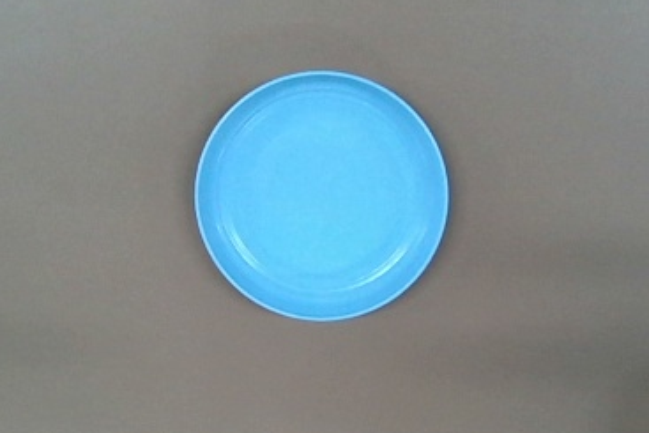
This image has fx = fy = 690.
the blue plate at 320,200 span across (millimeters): 200
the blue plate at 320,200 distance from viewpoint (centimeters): 56
